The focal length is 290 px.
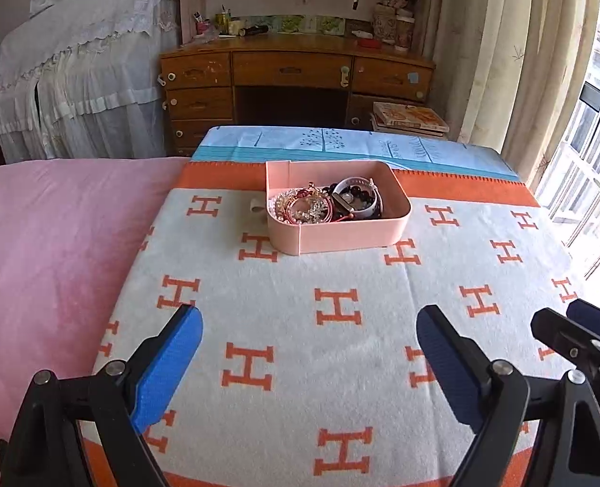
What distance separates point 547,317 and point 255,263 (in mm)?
294

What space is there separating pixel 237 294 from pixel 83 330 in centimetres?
33.1

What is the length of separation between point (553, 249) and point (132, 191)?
0.886 m

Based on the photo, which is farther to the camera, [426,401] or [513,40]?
[513,40]

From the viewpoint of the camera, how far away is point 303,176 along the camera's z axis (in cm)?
42.0

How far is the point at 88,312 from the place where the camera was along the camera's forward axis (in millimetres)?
414

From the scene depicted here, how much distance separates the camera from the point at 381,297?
310 millimetres

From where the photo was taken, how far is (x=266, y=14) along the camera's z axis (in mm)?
1246

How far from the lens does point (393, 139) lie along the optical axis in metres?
0.563

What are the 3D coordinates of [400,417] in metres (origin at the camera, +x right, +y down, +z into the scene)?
(0.088, 0.160, 0.220)

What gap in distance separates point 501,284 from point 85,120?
172.4cm

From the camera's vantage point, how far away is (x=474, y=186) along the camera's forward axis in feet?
1.497

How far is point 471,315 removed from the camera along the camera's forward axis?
0.945 ft

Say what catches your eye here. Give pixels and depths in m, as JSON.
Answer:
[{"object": "pink rectangular plastic box", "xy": [338, 228], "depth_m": 0.326}]

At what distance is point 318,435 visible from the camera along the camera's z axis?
213 millimetres

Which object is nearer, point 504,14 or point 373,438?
point 373,438

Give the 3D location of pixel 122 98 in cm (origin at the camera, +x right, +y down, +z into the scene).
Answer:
(-82.3, -64.4, 104.0)
